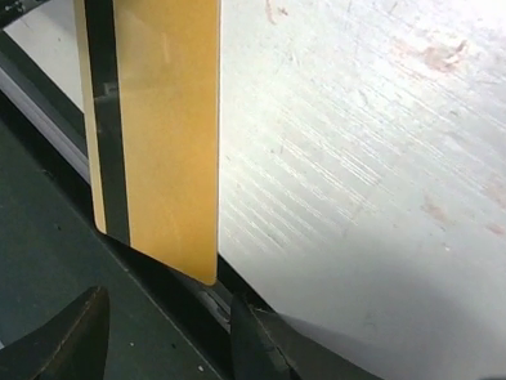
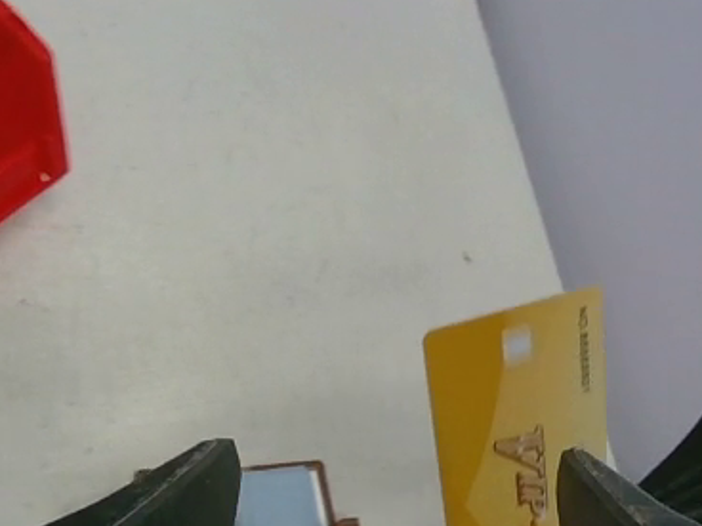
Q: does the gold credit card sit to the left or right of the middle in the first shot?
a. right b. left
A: b
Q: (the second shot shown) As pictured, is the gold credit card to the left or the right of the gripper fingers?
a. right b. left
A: a
